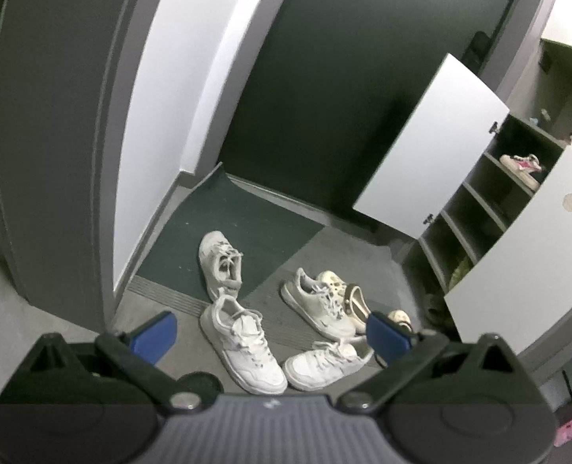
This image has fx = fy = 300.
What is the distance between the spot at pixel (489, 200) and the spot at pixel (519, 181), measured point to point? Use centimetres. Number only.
28.2

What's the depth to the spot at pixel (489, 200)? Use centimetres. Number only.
108.5

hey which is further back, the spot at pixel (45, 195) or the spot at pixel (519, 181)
spot at pixel (519, 181)

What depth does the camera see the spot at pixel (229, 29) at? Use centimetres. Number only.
77.2

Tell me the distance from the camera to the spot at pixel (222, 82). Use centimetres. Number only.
88.4

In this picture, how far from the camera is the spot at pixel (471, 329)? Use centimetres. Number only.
83.4

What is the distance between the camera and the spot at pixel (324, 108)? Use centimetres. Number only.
114.2

